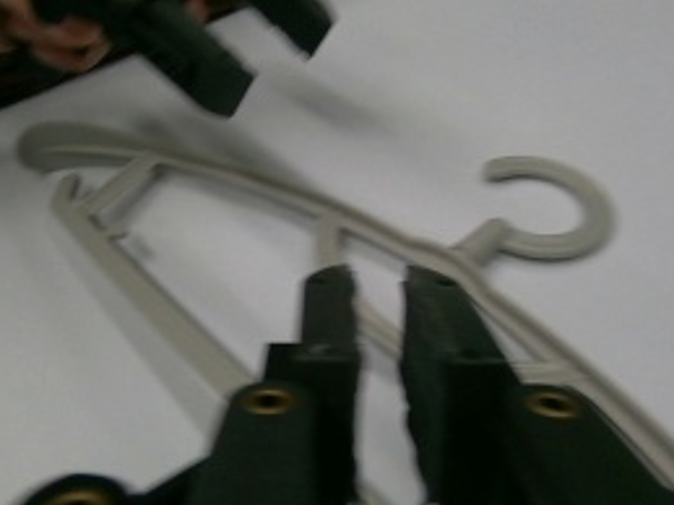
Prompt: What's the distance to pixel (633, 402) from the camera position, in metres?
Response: around 0.189 m

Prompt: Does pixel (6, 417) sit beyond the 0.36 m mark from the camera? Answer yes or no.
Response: no

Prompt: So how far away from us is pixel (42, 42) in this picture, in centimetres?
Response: around 26.4 cm

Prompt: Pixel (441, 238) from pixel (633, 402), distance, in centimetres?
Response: around 9.8 cm

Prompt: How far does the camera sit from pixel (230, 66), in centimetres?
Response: around 19.4 cm

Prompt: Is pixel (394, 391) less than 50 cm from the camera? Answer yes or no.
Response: yes

